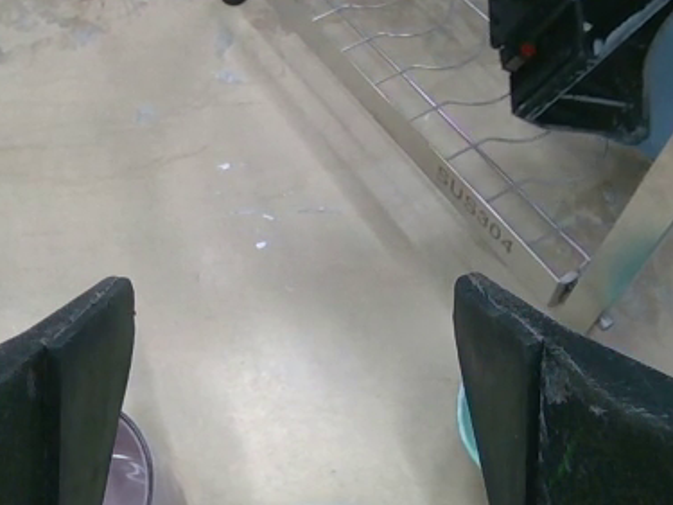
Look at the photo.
Question: Which of the spot at (x=600, y=381) or the spot at (x=598, y=119) is the shorter distance from the camera?
Answer: the spot at (x=600, y=381)

Question: depth of the spot at (x=347, y=74)
Answer: 46.2 centimeters

Question: what depth is the spot at (x=305, y=229) at
Answer: 47.4 centimeters

